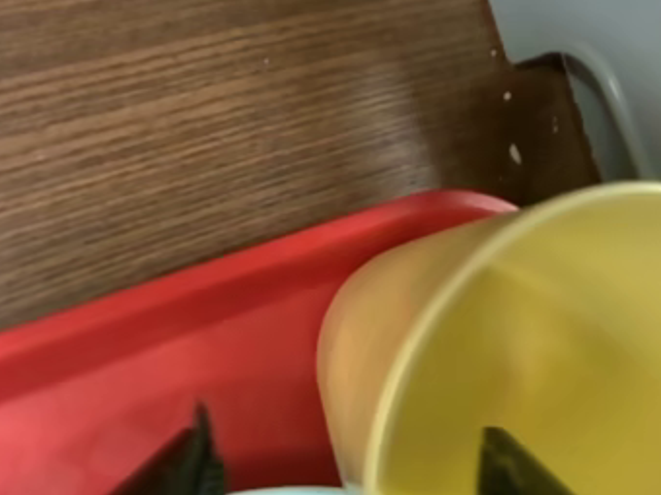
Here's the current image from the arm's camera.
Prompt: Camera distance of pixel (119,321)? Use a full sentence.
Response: Pixel (119,321) lies at roughly 14.3 centimetres from the camera.

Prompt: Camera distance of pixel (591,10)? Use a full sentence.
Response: Pixel (591,10) lies at roughly 14.8 centimetres from the camera.

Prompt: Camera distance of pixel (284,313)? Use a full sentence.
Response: Pixel (284,313) lies at roughly 15.9 centimetres from the camera.

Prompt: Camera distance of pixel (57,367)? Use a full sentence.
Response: Pixel (57,367) lies at roughly 14.1 centimetres from the camera.

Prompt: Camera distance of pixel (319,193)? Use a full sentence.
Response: Pixel (319,193) lies at roughly 16.6 centimetres from the camera.

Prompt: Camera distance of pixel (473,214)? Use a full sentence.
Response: Pixel (473,214) lies at roughly 16.6 centimetres from the camera.

